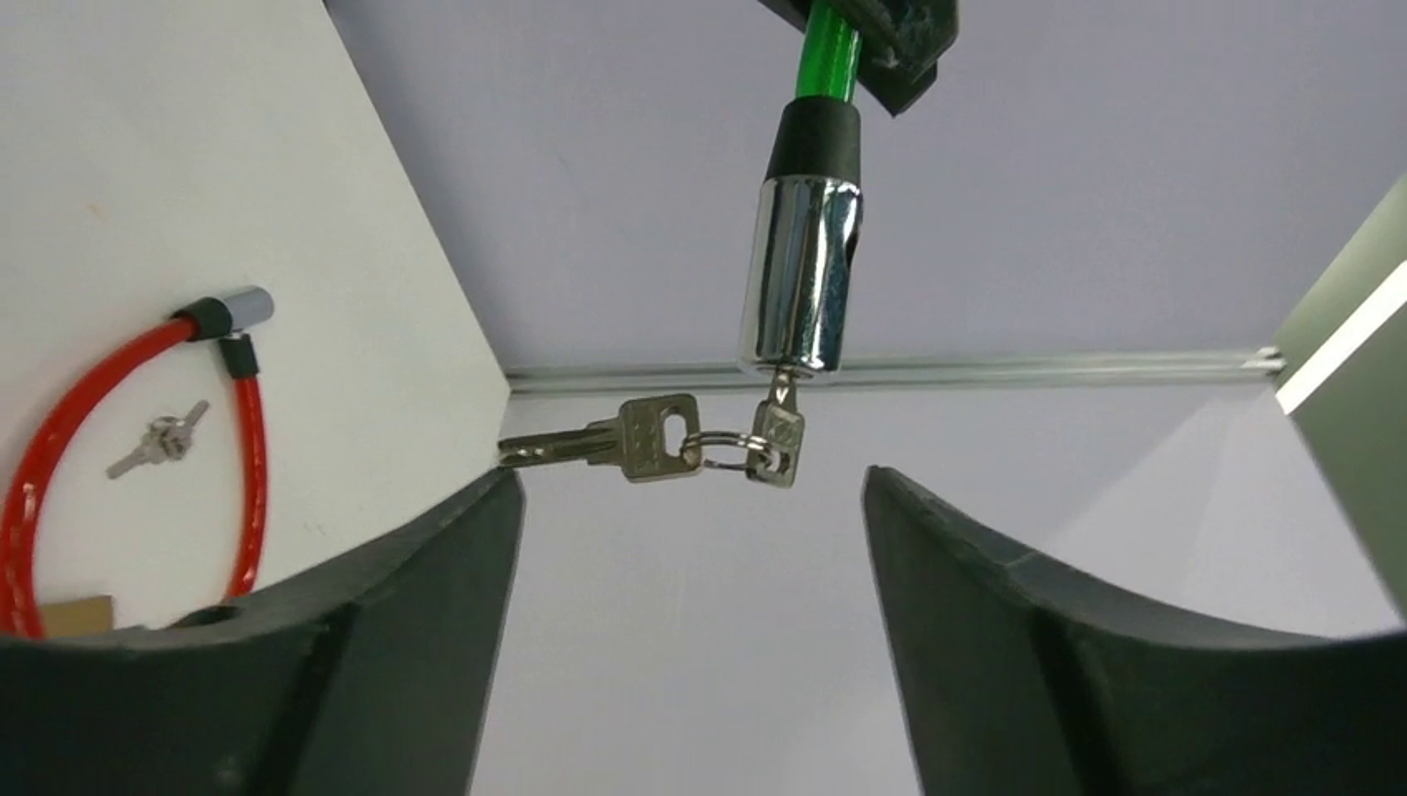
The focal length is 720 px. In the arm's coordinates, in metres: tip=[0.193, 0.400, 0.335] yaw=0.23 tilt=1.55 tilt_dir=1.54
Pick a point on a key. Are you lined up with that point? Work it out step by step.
Key: pixel (623, 440)
Spot straight below the gripper: (692, 481)
Offset right in the image ≈ -0.011 m
Offset up in the image ≈ 0.006 m
Image right, in the arm's axes = (cos(yaw), sin(yaw)) = (cos(0.23), sin(0.23)) = (0.974, 0.228)
Image up, in the arm's axes = (-sin(yaw), cos(yaw)) = (-0.228, 0.974)
Move = offset right * image right + offset up * image up = -0.011 * (0.974, 0.228) + 0.006 * (-0.228, 0.974) = (-0.012, 0.003) m
Target = tip + move = (0.193, 0.400) + (-0.012, 0.003) = (0.181, 0.403) m
Distance to move = sqrt((-0.012)^2 + 0.003^2) = 0.012 m
Lined up (within 0.02 m)? 0.012 < 0.02, so yes
